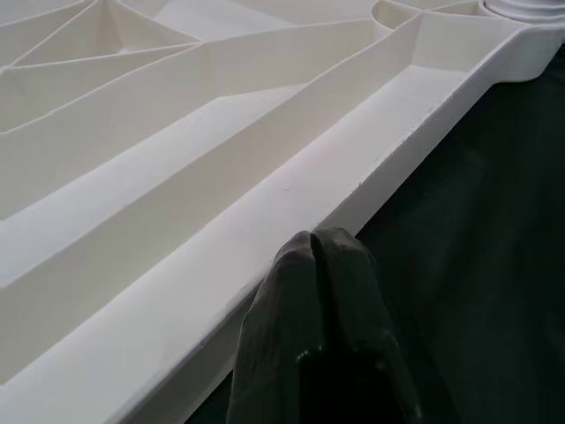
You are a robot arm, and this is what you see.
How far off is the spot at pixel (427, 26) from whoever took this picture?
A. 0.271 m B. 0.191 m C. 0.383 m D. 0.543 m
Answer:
B
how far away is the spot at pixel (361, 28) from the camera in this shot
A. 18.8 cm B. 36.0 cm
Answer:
A
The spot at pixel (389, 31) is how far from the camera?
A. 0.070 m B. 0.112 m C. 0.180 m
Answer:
C
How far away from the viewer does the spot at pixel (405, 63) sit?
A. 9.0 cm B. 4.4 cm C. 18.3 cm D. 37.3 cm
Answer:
C
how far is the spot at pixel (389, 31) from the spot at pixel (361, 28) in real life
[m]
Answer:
0.016 m
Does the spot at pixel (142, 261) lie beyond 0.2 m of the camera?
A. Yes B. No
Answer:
B
